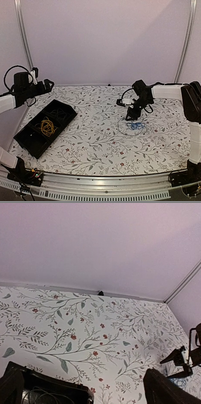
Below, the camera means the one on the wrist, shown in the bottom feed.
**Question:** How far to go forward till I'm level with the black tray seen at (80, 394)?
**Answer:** 8.4 centimeters

